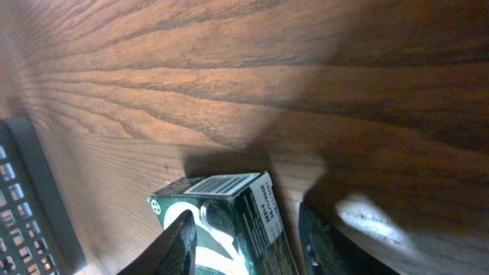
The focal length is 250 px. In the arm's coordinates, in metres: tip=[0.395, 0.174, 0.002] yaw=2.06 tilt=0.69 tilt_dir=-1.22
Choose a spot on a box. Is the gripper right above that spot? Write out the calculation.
Box: pixel (243, 247)
Where the gripper would land: (241, 227)
Offset right in the picture ≈ 0.004 m
Offset up in the picture ≈ -0.005 m
Picture right, in the arm's axes = (cos(yaw), sin(yaw)) = (cos(2.06), sin(2.06)) = (-0.470, 0.883)
Picture up, in the arm's axes = (-sin(yaw), cos(yaw)) = (-0.883, -0.470)
Move = offset right · picture right + offset up · picture up = 0.004 · (-0.470, 0.883) + (-0.005) · (-0.883, -0.470) = (0.003, 0.006) m
Target = tip + move = (0.395, 0.174) + (0.003, 0.006) = (0.398, 0.180) m
Length of the move = √(0.003² + 0.006²) = 0.007 m
Lined up (within 0.02 m)? 0.007 < 0.02, so yes
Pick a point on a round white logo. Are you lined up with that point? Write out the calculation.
Round white logo: pixel (155, 205)
Where the gripper would land: (241, 227)
Offset right in the picture ≈ -0.050 m
Offset up in the picture ≈ -0.009 m, ignoring height (the point only appears above the landing spot because of the viewpoint)
Picture right, in the arm's axes = (cos(yaw), sin(yaw)) = (cos(2.06), sin(2.06)) = (-0.470, 0.883)
Picture up, in the arm's axes = (-sin(yaw), cos(yaw)) = (-0.883, -0.470)
Move = offset right · picture right + offset up · picture up = -0.050 · (-0.470, 0.883) + (-0.009) · (-0.883, -0.470) = (0.031, -0.040) m
Target = tip + move = (0.395, 0.174) + (0.031, -0.040) = (0.426, 0.134) m
Length of the move = √(0.031² + (-0.040)²) = 0.051 m
Lined up (within 0.02 m)? 0.051 ≥ 0.02, so no
